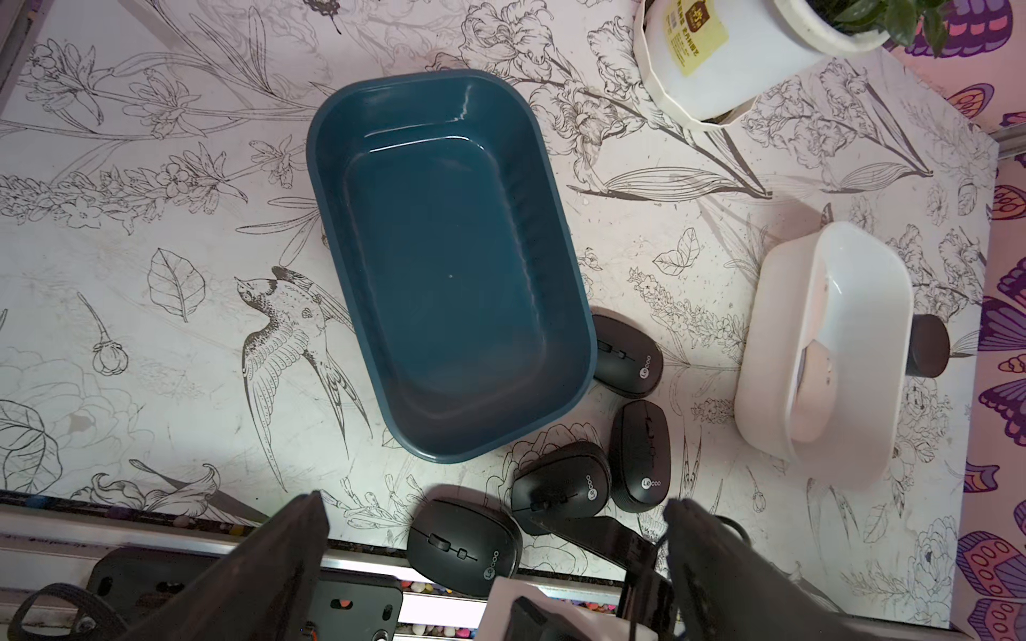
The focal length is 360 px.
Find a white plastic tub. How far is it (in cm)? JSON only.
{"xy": [867, 314], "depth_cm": 41.4}
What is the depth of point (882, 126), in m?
0.501
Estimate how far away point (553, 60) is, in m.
0.352
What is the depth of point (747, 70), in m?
0.313
